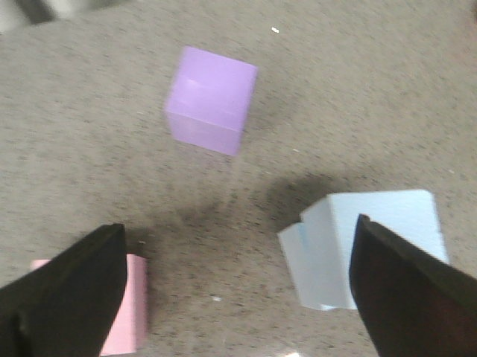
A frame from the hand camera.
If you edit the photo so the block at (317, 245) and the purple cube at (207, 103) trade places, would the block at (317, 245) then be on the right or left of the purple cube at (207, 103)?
left
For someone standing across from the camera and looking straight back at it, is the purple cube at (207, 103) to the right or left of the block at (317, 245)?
right
